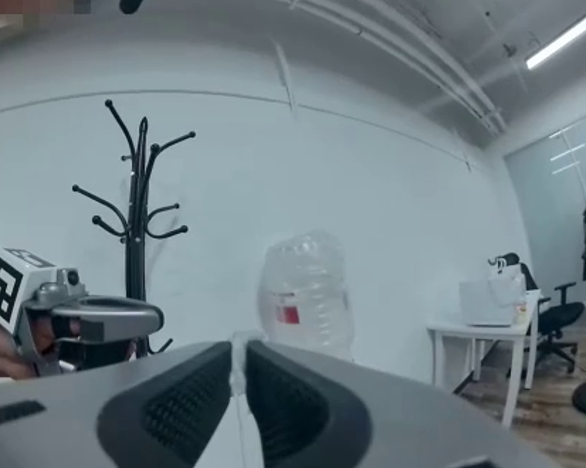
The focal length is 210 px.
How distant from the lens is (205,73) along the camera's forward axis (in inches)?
38.10

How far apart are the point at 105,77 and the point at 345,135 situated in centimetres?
143.3

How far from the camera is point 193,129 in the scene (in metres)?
0.856

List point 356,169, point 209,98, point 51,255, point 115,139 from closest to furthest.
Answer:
1. point 51,255
2. point 115,139
3. point 209,98
4. point 356,169

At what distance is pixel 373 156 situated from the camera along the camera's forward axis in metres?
1.382

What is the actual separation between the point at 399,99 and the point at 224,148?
1893 millimetres

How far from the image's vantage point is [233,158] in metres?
0.911

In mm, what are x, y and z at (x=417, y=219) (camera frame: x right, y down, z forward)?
(862, -100, 1452)

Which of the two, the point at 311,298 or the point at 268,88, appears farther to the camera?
the point at 268,88

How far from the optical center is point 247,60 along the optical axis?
113.3cm

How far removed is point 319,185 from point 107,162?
99.9cm

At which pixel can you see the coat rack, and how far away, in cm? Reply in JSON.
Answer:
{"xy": [142, 203], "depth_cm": 47.0}

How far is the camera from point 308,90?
128.2 centimetres

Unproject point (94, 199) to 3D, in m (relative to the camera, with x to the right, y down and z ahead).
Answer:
(-0.545, -0.103, 0.429)

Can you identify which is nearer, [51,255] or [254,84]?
[51,255]

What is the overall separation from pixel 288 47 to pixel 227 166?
125.8 cm

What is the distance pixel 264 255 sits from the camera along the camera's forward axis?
2.849 feet

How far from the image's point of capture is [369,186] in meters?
1.279
